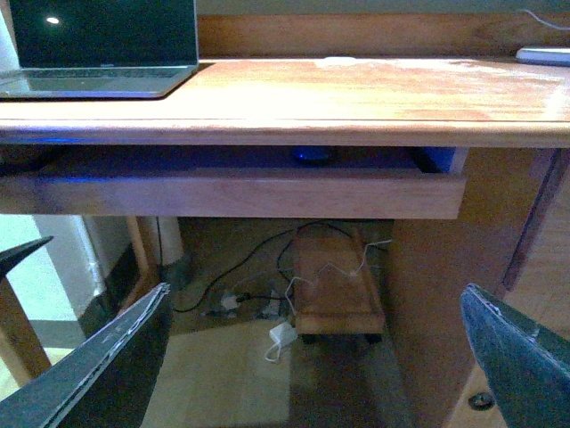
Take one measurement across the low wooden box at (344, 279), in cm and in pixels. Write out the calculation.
True size ≈ 24.3 cm
Opposite edges: (291, 280), (375, 279)
Size in pixels = √((375 - 291)² + (280 - 279)²) = 84 px
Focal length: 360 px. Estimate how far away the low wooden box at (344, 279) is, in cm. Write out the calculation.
Distance = focal length × true size / size in pixels = 360 × 24.3 / 84 = 104.1 cm
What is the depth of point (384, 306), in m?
1.076
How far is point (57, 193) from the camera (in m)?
0.392
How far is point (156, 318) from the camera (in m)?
0.088
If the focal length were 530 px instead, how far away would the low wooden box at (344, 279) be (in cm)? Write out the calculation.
Distance = focal length × true size / size in pixels = 530 × 24.3 / 84 = 153.3 cm
